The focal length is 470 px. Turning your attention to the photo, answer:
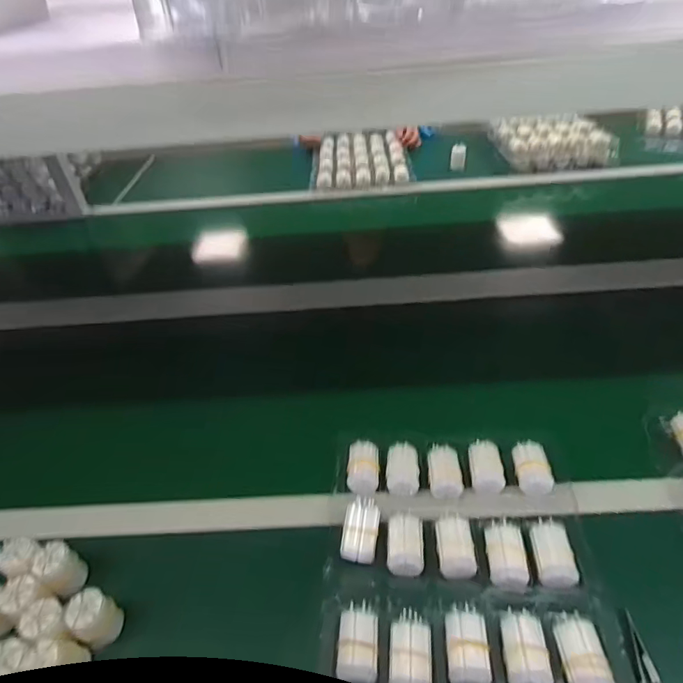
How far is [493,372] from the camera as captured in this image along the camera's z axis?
0.91 metres

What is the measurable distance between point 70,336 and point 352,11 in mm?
1042

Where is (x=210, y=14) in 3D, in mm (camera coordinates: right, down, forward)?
(-70, -174, 252)

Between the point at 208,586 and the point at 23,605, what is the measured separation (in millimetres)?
196

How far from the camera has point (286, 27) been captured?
0.853ft

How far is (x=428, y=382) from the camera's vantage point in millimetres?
940

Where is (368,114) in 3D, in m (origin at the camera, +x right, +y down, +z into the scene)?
(0.019, -0.163, 0.341)

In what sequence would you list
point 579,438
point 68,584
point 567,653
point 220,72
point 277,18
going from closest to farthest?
point 277,18 < point 220,72 < point 567,653 < point 68,584 < point 579,438

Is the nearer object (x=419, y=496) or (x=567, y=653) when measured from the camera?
(x=567, y=653)

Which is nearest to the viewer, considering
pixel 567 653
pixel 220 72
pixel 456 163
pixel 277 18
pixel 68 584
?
pixel 277 18

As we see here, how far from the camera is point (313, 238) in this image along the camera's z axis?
2080 millimetres

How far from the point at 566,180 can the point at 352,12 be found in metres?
1.25

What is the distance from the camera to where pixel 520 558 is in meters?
0.51

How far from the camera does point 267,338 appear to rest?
0.90 metres

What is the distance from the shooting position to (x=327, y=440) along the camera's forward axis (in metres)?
0.94

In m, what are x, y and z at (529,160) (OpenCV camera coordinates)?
(0.531, -0.511, 1.342)

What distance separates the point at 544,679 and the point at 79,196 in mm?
1484

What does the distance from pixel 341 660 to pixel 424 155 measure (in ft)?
4.67

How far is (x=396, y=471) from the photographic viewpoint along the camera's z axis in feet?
1.99

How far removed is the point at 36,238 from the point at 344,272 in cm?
115.1

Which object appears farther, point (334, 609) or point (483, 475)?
point (483, 475)

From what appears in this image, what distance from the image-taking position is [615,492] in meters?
0.61

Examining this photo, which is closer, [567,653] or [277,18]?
[277,18]
